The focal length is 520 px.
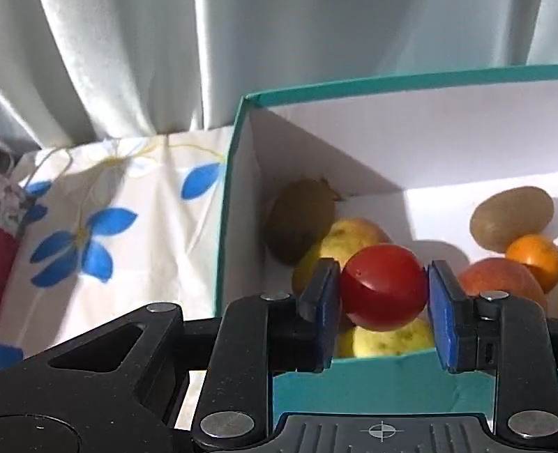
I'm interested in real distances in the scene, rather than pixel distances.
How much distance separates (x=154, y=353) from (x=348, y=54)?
1.457ft

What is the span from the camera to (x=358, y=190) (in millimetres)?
414

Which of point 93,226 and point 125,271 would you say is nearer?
point 125,271

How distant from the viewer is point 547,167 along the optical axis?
391 mm

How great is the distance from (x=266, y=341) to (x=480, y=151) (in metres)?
0.34

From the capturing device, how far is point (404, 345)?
0.26 meters

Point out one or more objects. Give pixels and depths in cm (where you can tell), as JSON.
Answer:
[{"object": "small red tomato", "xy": [381, 288], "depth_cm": 13.9}, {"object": "red apple", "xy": [502, 279]}, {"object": "small orange", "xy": [533, 251], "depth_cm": 30.4}]

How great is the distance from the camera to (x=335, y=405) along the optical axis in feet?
0.78

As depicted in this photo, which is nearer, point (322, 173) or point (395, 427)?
point (395, 427)

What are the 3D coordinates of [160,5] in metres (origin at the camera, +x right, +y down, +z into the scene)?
(-0.108, -0.185, 0.415)

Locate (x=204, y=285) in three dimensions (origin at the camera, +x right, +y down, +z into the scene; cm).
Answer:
(-5.5, 4.4, 38.2)

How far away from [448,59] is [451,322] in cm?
45.1

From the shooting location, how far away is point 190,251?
40.8cm

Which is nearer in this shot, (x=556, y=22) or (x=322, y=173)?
(x=322, y=173)

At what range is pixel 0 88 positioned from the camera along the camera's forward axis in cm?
45.5

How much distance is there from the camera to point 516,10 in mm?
448

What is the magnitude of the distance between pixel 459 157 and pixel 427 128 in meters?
0.04

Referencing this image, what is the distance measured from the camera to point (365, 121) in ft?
1.20
